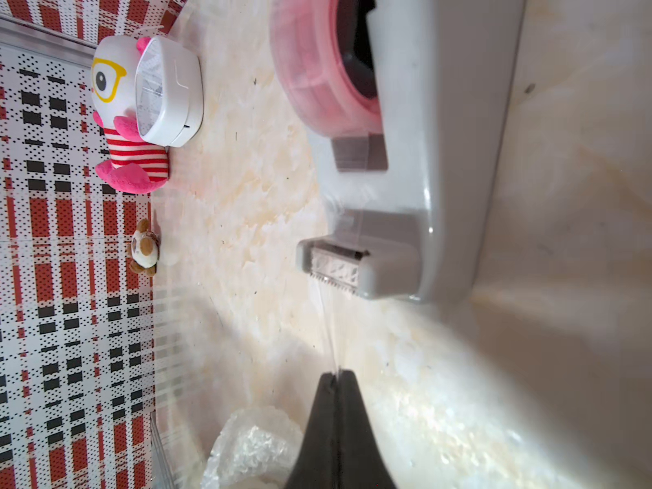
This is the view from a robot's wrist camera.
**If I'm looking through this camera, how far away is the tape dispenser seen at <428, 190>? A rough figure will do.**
7 centimeters

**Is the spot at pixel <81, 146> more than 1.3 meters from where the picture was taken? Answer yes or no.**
no

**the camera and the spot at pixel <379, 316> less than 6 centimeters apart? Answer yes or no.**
no

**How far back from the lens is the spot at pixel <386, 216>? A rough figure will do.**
9 centimeters

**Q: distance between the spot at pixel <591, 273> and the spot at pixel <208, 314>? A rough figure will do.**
33 centimeters

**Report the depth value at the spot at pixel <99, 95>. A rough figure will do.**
36 centimeters

